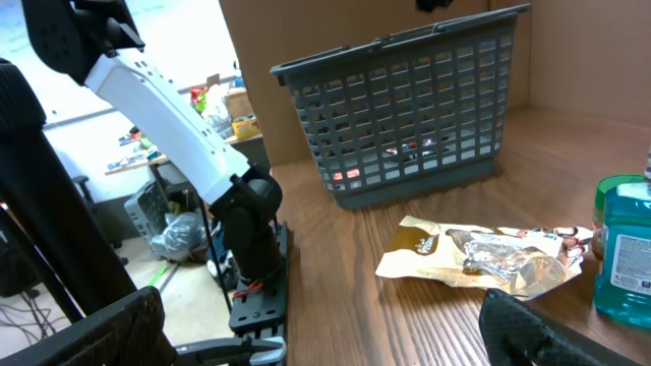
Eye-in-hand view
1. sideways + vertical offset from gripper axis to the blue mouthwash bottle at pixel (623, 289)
10.5 inches right and 5.4 inches down
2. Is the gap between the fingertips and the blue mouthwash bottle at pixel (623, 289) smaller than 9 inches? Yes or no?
no
